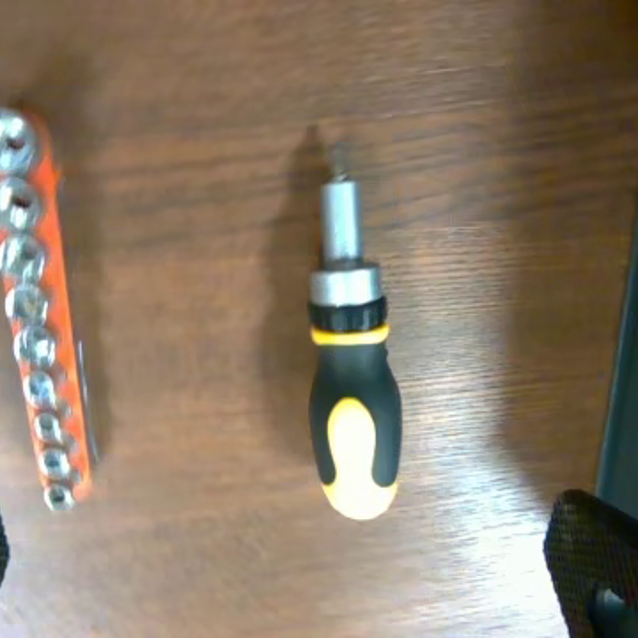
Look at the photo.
By how much, and which way, is the yellow-and-black screwdriver handle off to the side of the gripper?
[A] 0.02 m to the right
[B] 0.02 m to the left
=> [A] 0.02 m to the right
How far back from the lens is the yellow-and-black screwdriver handle?
[A] 0.11 m
[B] 0.06 m
[C] 0.17 m
[D] 0.29 m
=> [C] 0.17 m
